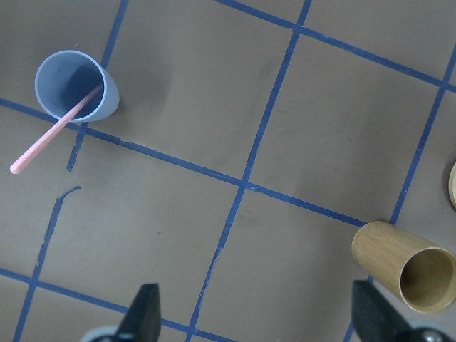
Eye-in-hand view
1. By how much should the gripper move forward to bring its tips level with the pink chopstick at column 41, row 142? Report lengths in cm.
about 16.9 centimeters
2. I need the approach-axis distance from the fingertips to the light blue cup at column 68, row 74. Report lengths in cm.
about 27.8 centimeters
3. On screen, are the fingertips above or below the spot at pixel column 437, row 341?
above
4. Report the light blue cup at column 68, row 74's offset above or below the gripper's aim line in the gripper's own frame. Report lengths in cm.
15.1 centimeters up
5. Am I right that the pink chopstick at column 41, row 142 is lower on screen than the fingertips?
no
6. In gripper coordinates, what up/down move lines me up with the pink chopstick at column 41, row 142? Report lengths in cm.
6.7 centimeters up
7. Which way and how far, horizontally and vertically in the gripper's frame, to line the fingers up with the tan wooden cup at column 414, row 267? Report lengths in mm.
243 millimeters to the right, then 109 millimeters down
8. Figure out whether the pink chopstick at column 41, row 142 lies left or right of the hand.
left
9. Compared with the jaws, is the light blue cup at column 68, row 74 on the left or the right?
left
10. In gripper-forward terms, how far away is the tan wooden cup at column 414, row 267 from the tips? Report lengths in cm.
about 28.9 centimeters
